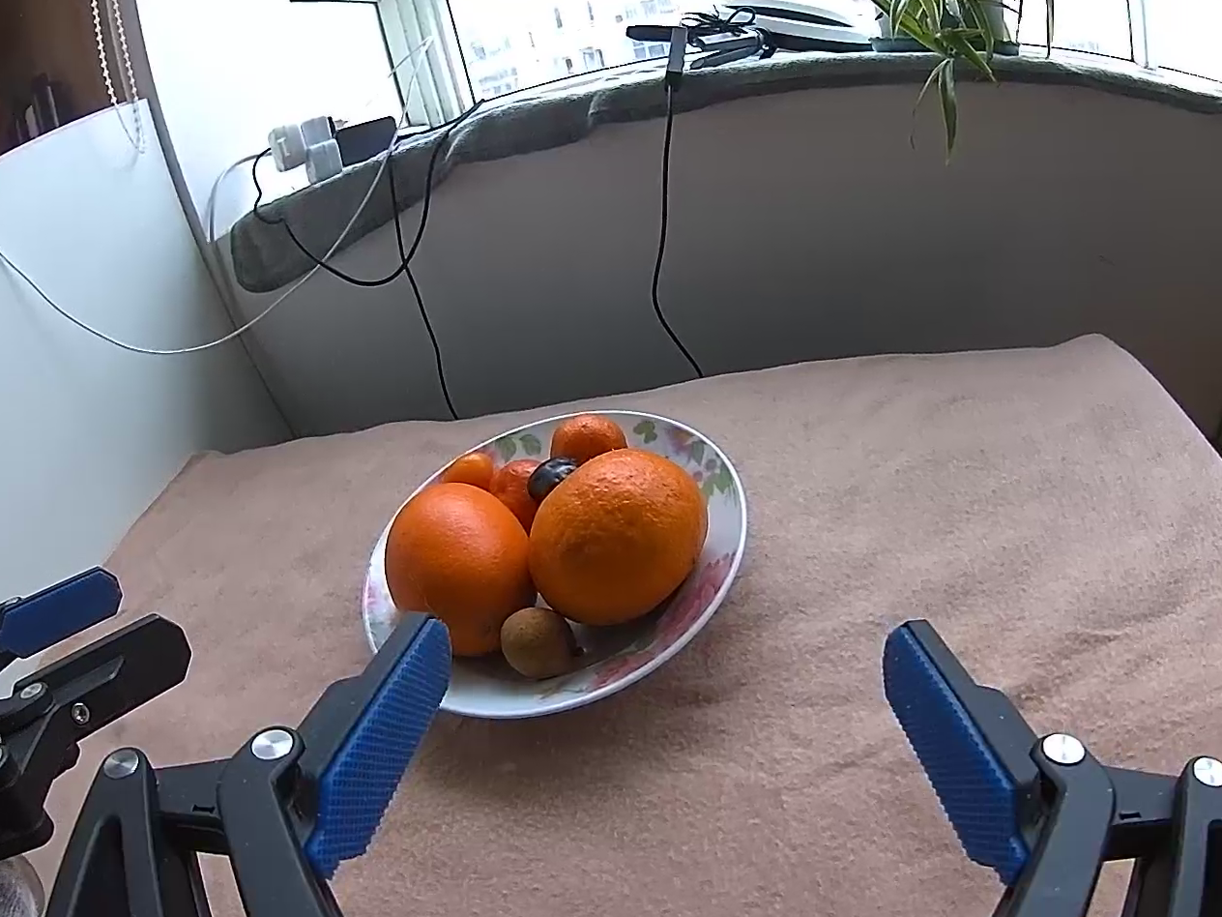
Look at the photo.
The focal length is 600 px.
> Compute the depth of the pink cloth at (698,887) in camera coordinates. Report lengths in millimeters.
151 millimeters.
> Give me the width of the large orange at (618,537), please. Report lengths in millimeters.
69 millimeters.
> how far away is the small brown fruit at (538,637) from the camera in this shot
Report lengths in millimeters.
204 millimeters.
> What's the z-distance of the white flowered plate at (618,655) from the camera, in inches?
8.4 inches.
